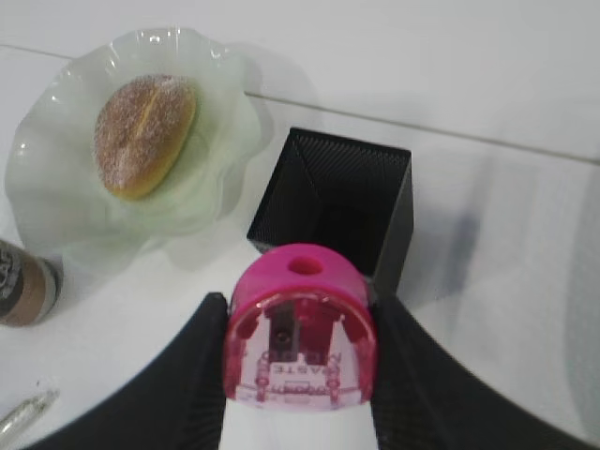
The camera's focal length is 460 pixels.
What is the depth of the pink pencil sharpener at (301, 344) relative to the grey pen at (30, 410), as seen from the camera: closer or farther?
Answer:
Closer.
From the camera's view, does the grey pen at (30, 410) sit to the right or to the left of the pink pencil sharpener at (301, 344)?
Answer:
Left.
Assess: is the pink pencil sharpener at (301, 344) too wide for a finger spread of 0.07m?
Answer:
No.
